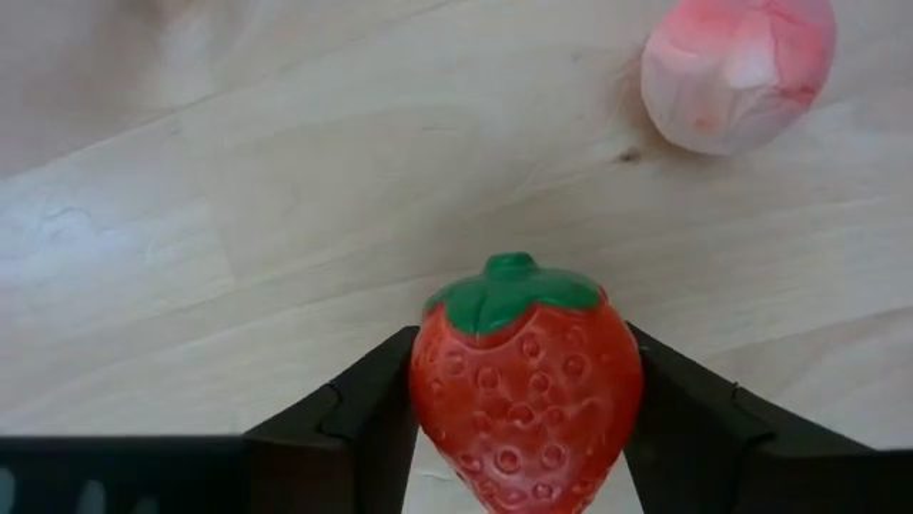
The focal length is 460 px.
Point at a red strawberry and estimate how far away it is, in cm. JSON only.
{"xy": [522, 391], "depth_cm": 7.0}
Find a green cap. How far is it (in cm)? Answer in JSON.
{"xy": [511, 287], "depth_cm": 7.8}
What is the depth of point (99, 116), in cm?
11.5
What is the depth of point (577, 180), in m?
0.103
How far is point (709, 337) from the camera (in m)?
0.105
